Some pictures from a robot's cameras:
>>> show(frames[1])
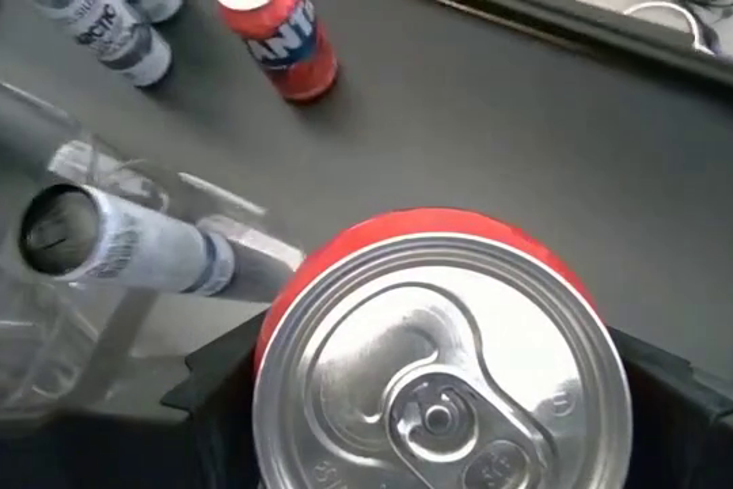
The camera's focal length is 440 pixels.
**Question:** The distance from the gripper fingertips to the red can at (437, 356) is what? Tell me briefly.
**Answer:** Around 3.5 cm to the red can at (437, 356).

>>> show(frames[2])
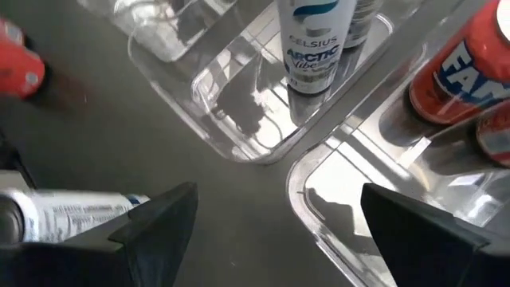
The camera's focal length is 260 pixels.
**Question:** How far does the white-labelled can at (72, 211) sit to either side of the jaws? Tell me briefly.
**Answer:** Something like 14.1 cm left.

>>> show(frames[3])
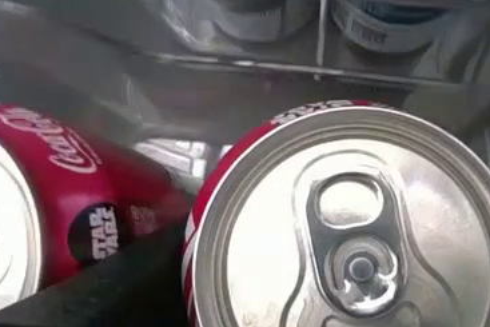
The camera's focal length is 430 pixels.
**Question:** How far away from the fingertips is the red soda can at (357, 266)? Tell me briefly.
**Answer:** It's 3.4 cm.

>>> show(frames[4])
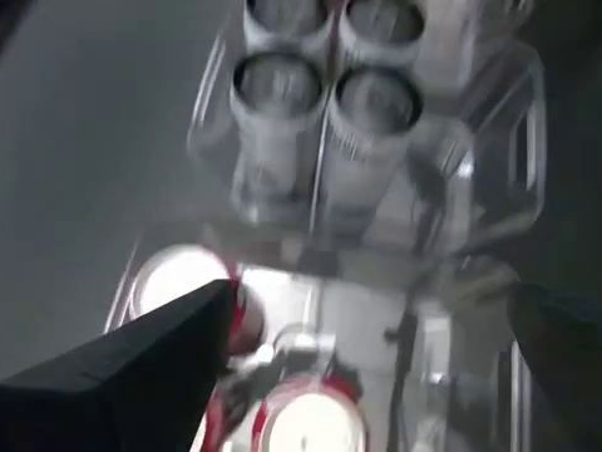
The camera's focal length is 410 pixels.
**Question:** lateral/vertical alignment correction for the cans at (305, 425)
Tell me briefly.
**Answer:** Shift 2.8 cm left and 11.3 cm down.

